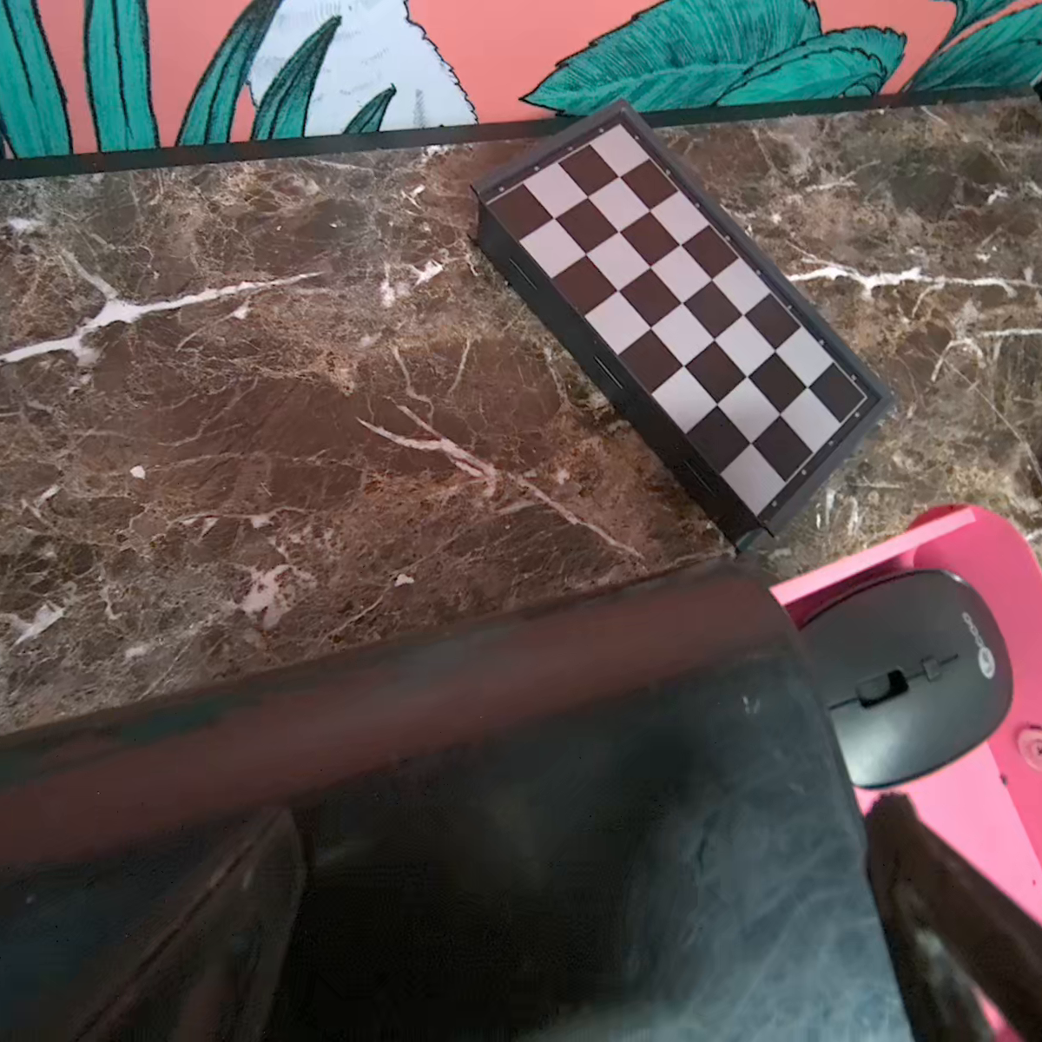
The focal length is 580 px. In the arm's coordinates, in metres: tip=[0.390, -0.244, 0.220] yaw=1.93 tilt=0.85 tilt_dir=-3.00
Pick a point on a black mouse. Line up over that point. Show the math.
Black mouse: pixel (910, 656)
Going straight down, the gripper lands at: (561, 822)
Error right in the picture ≈ 0.119 m
Error up in the picture ≈ 0.035 m
Picture right, in the arm's axes = (cos(yaw), sin(yaw)) = (cos(1.93), sin(1.93)) = (-0.352, 0.936)
Picture up, in the arm's axes = (-sin(yaw), cos(yaw)) = (-0.936, -0.352)
Move = error right · picture right + error up · picture up = 0.119 · (-0.352, 0.936) + 0.035 · (-0.936, -0.352) = (-0.075, 0.099) m
Target = tip + move = (0.390, -0.244) + (-0.075, 0.099) = (0.315, -0.145) m
Distance to move = √((-0.075)² + 0.099²) = 0.124 m
Lined up before moving (within 0.02 m)? 0.124 ≥ 0.02, so no
